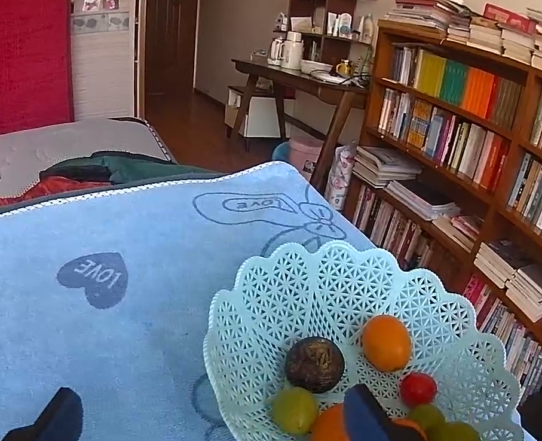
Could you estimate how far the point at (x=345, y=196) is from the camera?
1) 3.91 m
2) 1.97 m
2
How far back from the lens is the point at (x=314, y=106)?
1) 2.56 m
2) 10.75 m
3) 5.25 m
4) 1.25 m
1
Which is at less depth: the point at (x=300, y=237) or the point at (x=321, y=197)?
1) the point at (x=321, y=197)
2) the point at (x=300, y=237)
2
